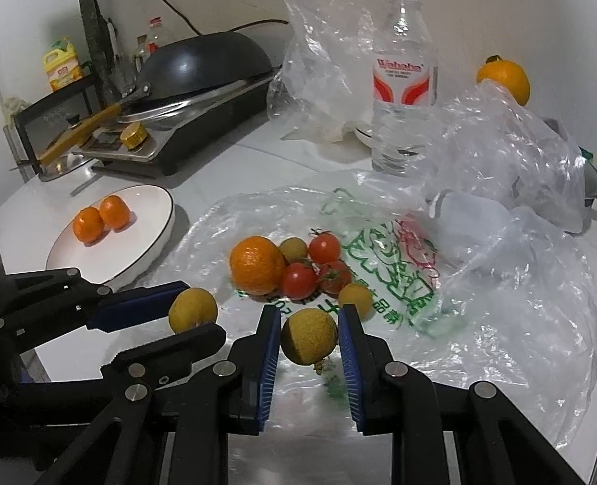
Query: How far away from the viewer does the small greenish fruit at (294,248) sit? I need it in m. A rough figure will do. Number only.
Result: 0.24
Query: Say whether point (495,323) sits closer to the lens than the large orange at (256,264) does.
Result: yes
Query: If you stretched a string from the large orange at (256,264) straight to the printed plastic bag at (390,257), how long would it be? I need it in m. A rough figure will do. Number only.
Result: 0.11
Query: Between the dark wok at (202,60) and the printed plastic bag at (390,257), which is further from where the shot was taken?
Result: dark wok
Query: Depth-wise, which is further back, point (310,216) or point (156,212)?
Result: point (156,212)
Query: Give me the difference in range between point (164,180) and point (410,406), the first being farther. I need it in m. A rough figure will do. Number only.
Result: 0.35
Query: Compute the depth of point (333,392) in camera coordinates. I need it in m. A rough figure will do. Number only.
Result: 0.17
Query: Estimate how far from the lens point (182,365) is. I need it in m. A rough figure will do. Number only.
Result: 0.11
